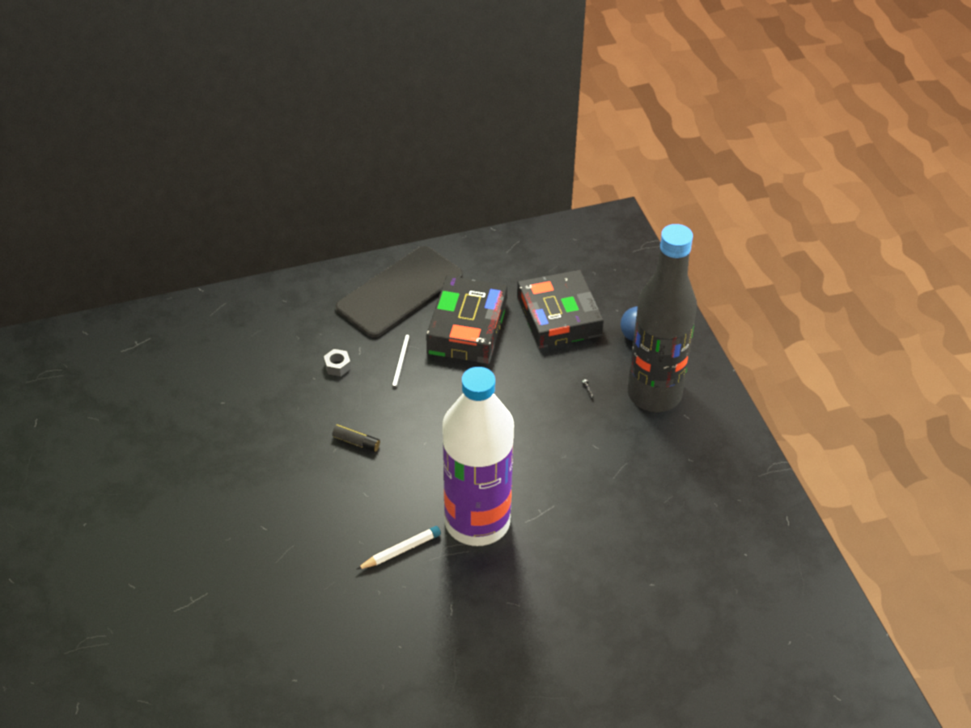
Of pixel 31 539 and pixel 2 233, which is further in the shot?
pixel 2 233

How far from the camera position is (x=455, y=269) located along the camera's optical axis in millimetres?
1718

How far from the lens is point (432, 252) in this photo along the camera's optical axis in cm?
173.7

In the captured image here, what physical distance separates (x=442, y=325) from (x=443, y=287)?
0.06m

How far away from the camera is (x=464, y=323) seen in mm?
1627

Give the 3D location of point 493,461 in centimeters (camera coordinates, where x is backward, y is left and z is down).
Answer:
(-137.0, -0.7, 9.1)

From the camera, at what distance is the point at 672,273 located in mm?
1451

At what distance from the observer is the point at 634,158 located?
319.7 centimetres

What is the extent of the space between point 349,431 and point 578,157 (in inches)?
69.59

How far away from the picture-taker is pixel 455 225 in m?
2.08

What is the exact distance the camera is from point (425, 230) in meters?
2.07

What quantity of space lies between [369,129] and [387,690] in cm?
82.3

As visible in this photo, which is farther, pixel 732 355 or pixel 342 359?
pixel 732 355

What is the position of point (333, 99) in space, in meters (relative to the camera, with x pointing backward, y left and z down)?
(-1.856, 0.191, -0.334)

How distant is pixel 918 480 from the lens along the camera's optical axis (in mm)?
2605

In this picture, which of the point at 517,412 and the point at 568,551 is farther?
the point at 517,412

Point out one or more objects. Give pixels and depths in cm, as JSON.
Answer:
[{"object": "bottle", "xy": [477, 462], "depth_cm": 136.5}]

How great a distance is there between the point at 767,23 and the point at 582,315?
2124 mm
